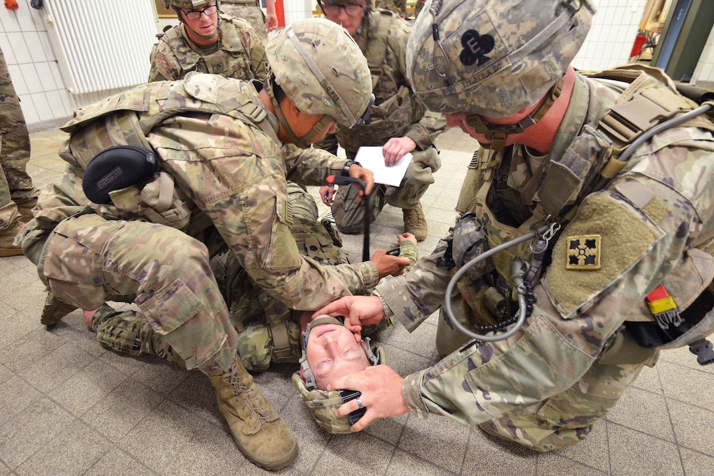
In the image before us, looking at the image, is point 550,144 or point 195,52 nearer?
point 550,144

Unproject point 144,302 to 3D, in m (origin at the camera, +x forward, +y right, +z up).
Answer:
(1.33, -0.75, -0.23)

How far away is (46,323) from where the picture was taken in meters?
2.11

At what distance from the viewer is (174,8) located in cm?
290

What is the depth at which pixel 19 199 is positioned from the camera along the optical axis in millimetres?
3145

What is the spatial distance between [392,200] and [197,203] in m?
1.78

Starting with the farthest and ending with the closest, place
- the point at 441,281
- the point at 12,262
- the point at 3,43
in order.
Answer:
the point at 3,43 > the point at 12,262 > the point at 441,281

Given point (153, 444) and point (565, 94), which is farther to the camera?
point (153, 444)

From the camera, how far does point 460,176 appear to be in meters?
4.18

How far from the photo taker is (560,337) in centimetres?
102

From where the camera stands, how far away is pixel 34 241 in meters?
1.51

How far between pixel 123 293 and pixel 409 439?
1.29 metres

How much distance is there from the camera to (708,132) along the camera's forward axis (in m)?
0.96

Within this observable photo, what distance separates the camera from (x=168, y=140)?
1.47 metres

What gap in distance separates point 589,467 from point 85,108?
247cm

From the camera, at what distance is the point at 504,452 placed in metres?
1.54

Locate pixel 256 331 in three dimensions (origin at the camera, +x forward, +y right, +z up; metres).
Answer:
(1.85, -0.49, -0.45)

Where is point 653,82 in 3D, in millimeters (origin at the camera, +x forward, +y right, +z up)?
(1147, 897, 470)

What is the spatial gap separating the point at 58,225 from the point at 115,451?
926 mm

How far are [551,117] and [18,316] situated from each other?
290 centimetres

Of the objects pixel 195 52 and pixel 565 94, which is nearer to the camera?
pixel 565 94

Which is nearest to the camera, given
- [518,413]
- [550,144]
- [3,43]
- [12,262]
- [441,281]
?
[550,144]

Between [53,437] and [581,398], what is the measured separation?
2.08 meters
